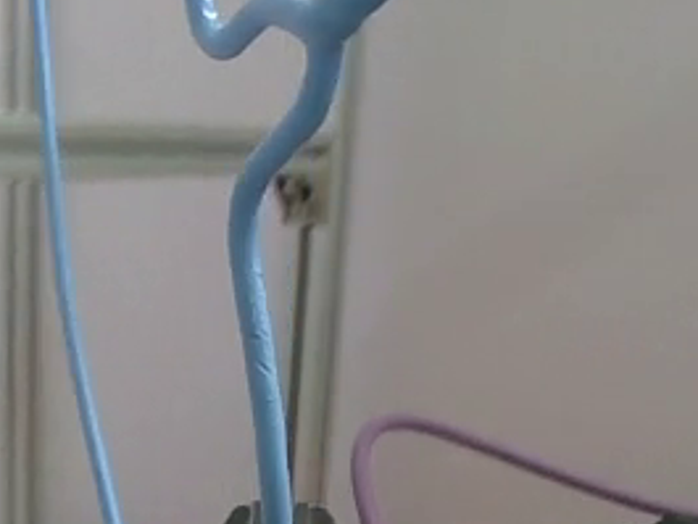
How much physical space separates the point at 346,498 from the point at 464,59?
0.37 m

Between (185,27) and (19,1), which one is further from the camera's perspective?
(19,1)

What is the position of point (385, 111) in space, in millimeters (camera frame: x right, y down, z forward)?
(27, -112, 820)

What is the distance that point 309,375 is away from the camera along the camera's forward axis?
816mm

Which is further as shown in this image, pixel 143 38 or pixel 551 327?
pixel 143 38

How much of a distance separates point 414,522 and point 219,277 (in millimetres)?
281

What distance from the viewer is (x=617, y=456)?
2.547 ft

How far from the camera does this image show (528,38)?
77.0 centimetres

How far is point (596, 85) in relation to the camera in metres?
0.75

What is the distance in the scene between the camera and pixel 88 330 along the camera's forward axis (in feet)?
3.31

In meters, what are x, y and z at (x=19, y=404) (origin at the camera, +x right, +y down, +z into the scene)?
(-0.339, 0.145, 1.037)

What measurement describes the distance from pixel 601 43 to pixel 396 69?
15.3cm

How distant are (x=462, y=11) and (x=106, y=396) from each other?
497mm

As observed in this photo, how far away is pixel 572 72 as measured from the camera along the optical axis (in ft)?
2.49

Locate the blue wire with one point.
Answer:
(262,343)

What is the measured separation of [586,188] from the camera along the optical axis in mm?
764

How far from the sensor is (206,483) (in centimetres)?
96.1
